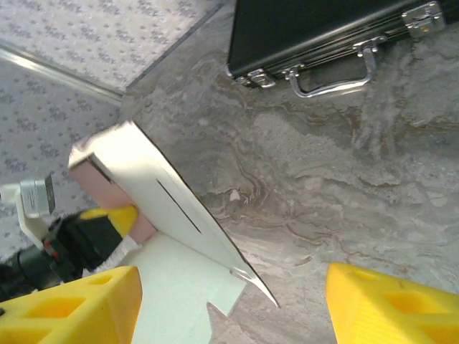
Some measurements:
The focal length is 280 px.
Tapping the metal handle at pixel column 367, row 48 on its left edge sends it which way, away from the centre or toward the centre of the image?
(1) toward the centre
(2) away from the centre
2
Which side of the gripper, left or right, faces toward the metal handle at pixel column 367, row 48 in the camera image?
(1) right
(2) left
1
